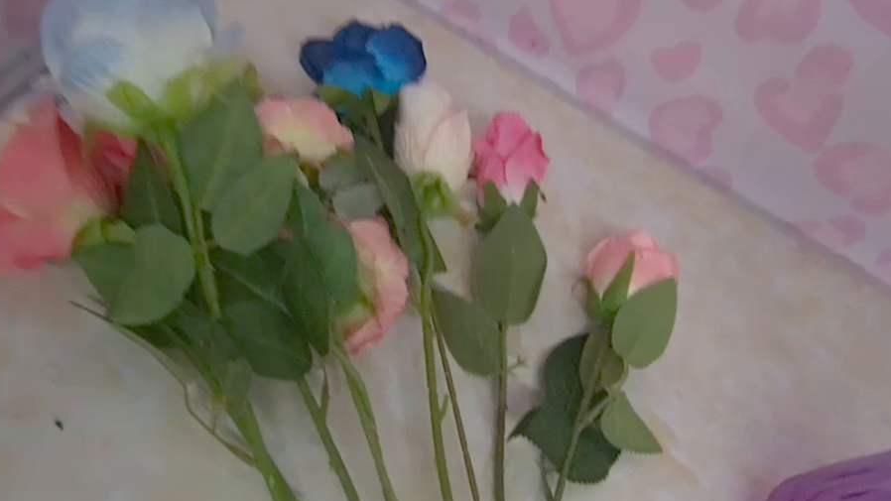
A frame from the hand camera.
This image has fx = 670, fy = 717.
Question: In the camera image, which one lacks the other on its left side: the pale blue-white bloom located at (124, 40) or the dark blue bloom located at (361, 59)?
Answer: The pale blue-white bloom

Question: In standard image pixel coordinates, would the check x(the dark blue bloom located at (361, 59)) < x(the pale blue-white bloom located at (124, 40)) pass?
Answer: No

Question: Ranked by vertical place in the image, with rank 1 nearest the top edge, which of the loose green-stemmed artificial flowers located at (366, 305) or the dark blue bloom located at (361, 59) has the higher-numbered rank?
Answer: The loose green-stemmed artificial flowers

